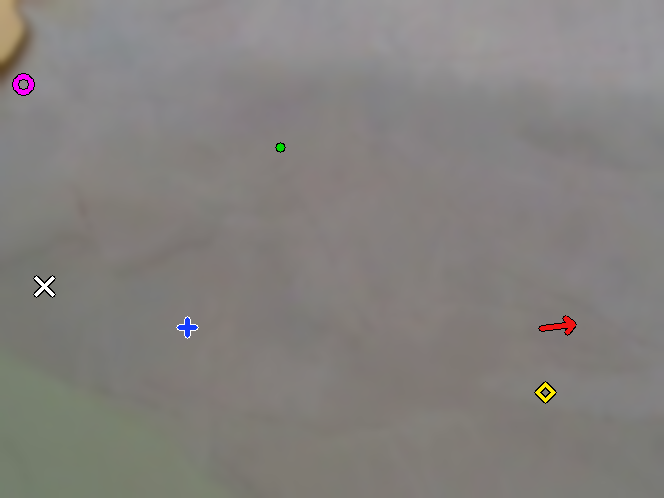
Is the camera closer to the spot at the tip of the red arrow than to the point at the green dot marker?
yes
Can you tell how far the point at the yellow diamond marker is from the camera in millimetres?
203 mm
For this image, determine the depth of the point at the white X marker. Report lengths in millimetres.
298 mm
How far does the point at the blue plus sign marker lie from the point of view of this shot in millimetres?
261 mm
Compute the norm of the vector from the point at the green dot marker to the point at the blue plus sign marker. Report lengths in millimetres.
78 mm
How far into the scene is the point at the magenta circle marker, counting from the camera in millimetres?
376 mm
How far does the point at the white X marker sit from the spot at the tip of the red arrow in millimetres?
203 mm
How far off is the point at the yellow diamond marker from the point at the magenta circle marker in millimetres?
297 mm
